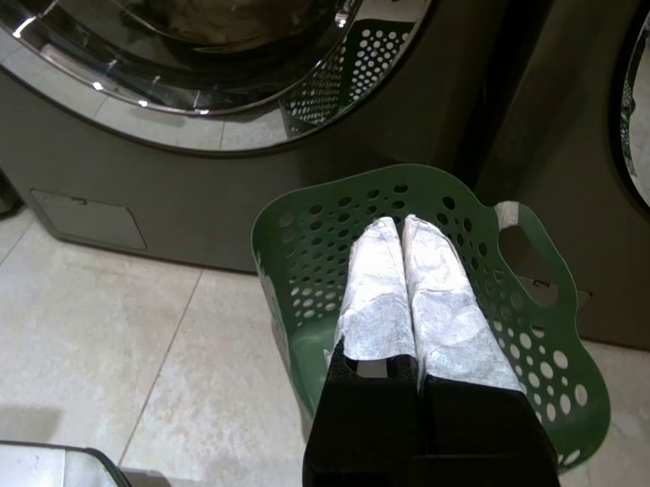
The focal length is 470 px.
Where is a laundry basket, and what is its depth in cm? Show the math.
Pixel: (351, 70)
Edges: (328, 58), (365, 94)
Apparent size = sqrt((365 - 328)^2 + (94 - 58)^2) = 52 px
Actual size: about 5.4 cm
Distance = focal length * actual size / apparent size = 470 * 5.4 / 52 = 48.8 cm
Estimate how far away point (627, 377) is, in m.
0.79
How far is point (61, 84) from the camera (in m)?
0.53
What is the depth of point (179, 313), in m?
0.79
